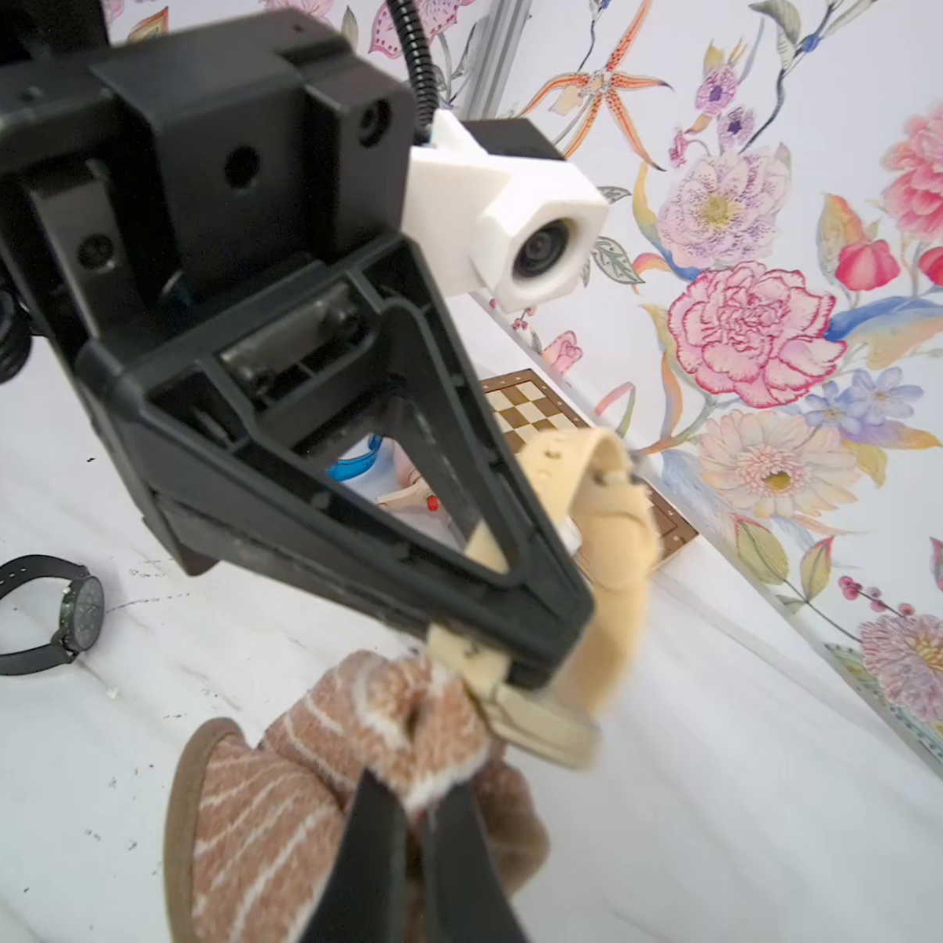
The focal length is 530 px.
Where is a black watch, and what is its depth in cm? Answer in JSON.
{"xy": [82, 607], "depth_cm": 30.8}
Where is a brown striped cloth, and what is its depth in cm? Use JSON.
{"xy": [376, 724], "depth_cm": 8.2}
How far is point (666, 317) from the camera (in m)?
0.596
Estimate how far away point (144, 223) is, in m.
0.083
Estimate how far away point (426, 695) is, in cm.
8.5
